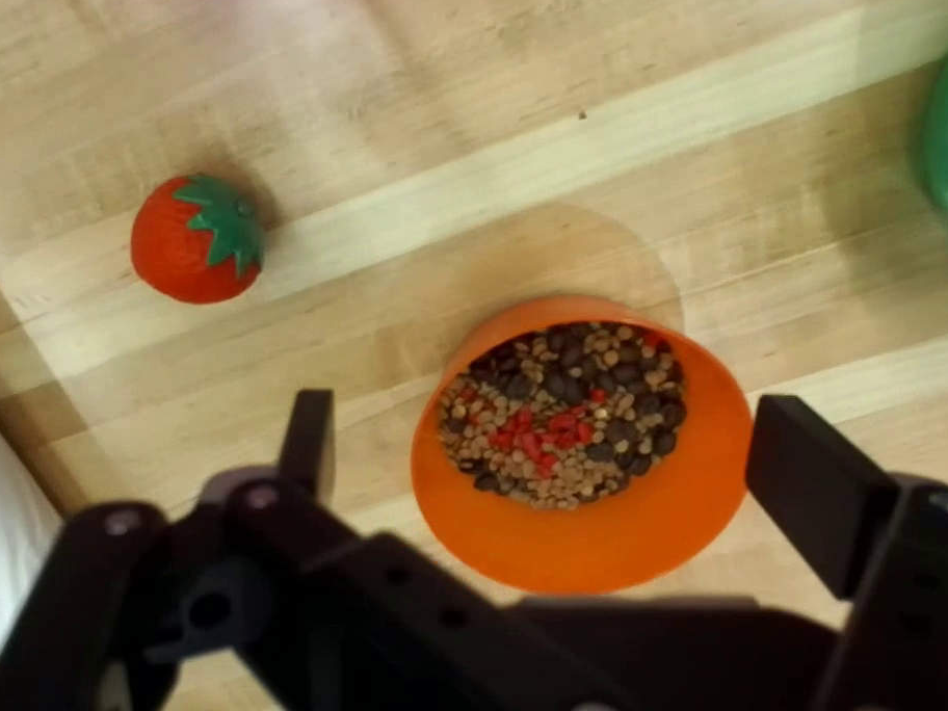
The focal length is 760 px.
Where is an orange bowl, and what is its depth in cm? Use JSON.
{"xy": [602, 548], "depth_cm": 31.0}
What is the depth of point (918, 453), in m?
0.317
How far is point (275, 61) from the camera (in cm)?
25.9
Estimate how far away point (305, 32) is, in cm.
25.4
